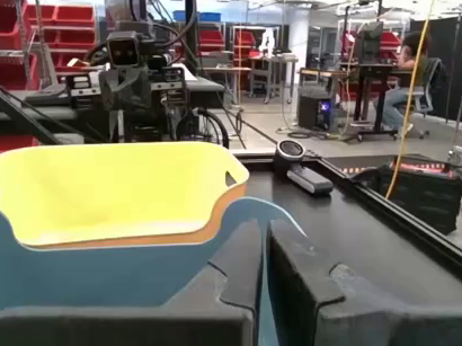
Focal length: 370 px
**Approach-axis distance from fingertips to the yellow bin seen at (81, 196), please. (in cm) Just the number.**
36.2

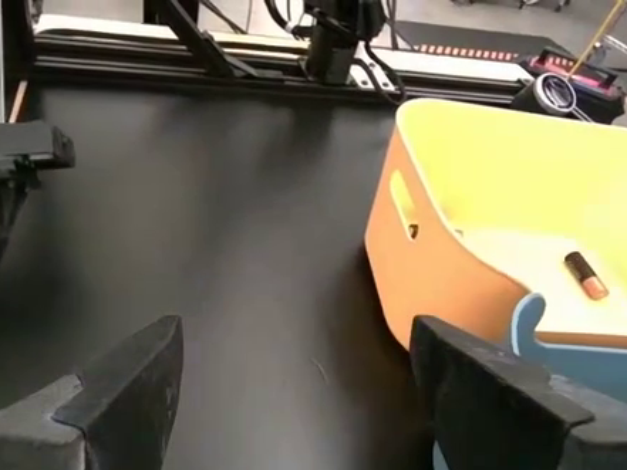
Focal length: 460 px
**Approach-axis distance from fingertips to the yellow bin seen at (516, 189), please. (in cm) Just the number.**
31.9

